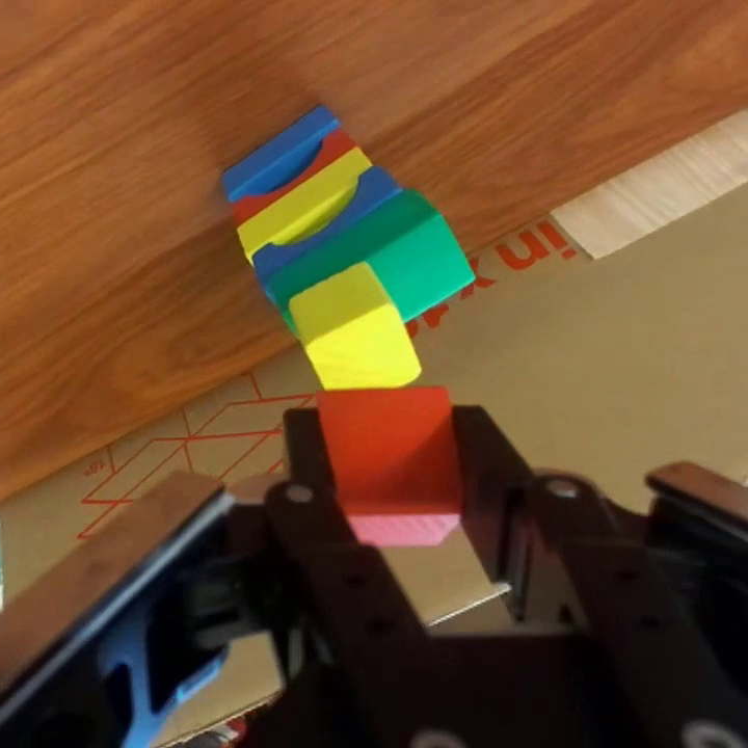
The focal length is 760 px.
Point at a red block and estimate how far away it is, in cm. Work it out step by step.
Pixel: (388, 429)
Edges: (382, 390), (402, 545)
Span in the image = √((402 − 382)² + (545 − 390)²) = 156 px
Real span ≈ 3.4 cm
Distance = focal length × real span / span in the image = 760 × 3.4 / 156 = 16.6 cm
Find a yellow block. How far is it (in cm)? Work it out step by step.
Pixel: (346, 315)
Edges: (310, 358), (399, 315)
Span in the image = √((399 − 310)² + (358 − 315)²) = 99 px
Real span ≈ 3.0 cm
Distance = focal length × real span / span in the image = 760 × 3.0 / 99 = 23.0 cm
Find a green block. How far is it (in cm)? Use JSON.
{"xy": [402, 237], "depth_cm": 24.6}
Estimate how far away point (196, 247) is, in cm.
39.2
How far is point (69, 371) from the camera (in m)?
0.423
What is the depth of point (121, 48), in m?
0.329
